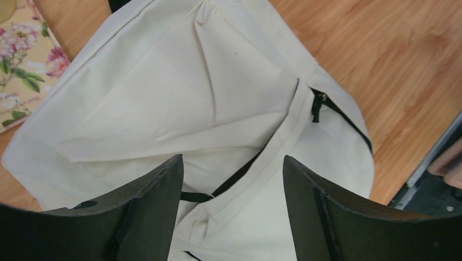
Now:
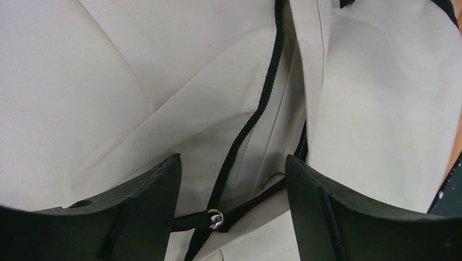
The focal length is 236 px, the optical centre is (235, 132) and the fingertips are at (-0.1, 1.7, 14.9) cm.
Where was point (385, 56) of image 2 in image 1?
[334, 154]
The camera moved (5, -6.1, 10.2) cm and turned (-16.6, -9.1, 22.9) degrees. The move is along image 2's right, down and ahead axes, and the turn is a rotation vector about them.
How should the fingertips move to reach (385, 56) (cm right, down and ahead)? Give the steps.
Match in image 1: (334, 154)
Lens distortion: small
Without the rotation = (334, 154) rotated by (16.6, 9.1, -22.9) degrees = (373, 31)
Disparity in y = 31 - 56 = -25 px
Pixels from centre = 31 - 132 = -101 px
Depth = (focal length · move down - pixels from centre · move ahead) / disparity = (236 · (-6.1) - (-101) · 10.2) / (-25) = (-1439.6 - (-1030.2)) / (-25) = -409.4 / (-25) = 16.4 cm
Right of the camera ≈ 10.6 cm
Down from the camera ≈ -5.4 cm
Offset = (right, down, depth) - fingertips = (10.6, -5.4, 16.4) - (-0.1, 1.7, 14.9) = (10.7, -7.1, 1.5) cm
Between the fingers? no
